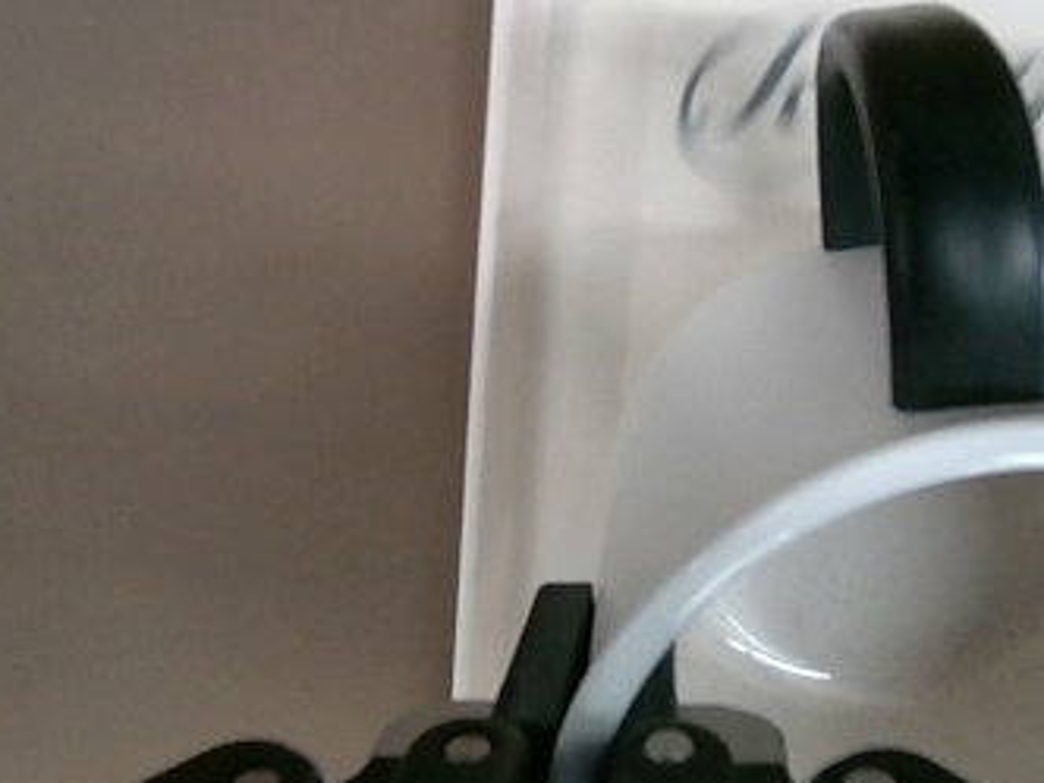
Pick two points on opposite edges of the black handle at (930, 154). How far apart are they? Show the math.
Physical span ≈ 4.3 cm
Edge pixels: (920, 8), (950, 409)
Apparent span = sqrt((950 - 920)^2 + (409 - 8)^2) = 402 px
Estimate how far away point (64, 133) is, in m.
0.198
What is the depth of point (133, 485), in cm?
21.4
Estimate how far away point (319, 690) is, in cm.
22.5
